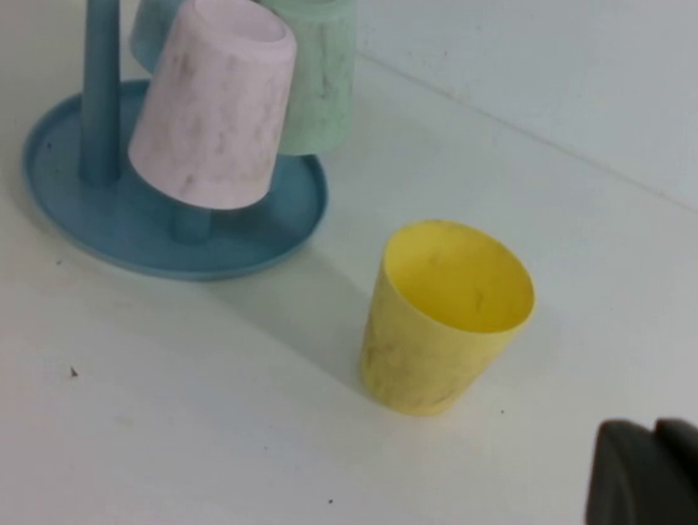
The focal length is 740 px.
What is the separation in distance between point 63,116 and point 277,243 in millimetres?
169

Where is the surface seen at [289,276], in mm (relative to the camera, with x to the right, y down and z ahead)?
(-36, 8, 450)

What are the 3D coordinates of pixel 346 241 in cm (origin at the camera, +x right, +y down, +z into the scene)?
(-0.2, -1.4, 48.5)

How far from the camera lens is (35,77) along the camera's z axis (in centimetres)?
52.6

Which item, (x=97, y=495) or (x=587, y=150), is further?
(x=587, y=150)

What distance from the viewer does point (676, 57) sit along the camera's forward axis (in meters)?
0.56

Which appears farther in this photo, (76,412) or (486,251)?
(486,251)

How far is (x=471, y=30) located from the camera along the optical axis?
2.007 ft

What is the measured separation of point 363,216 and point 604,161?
23.8 cm

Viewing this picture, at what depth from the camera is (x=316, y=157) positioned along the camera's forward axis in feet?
1.74

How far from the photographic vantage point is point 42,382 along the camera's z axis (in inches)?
14.10

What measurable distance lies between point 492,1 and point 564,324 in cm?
27.0

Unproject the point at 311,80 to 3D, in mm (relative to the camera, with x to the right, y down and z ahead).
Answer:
(-20, -98, 404)

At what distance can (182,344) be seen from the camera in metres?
0.39

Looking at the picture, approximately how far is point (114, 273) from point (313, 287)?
0.11 metres

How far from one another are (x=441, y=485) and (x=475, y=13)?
1.283 feet

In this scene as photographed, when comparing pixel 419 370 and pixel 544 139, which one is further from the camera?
pixel 544 139

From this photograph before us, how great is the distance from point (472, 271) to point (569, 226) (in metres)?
0.19

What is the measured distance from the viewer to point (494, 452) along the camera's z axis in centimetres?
39.5

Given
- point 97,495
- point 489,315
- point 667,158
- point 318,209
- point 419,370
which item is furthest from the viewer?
point 667,158

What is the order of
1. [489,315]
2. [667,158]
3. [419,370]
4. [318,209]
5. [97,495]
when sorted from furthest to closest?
1. [667,158]
2. [318,209]
3. [489,315]
4. [419,370]
5. [97,495]

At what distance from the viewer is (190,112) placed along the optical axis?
1.161ft

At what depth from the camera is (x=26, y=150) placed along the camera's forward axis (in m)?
0.46
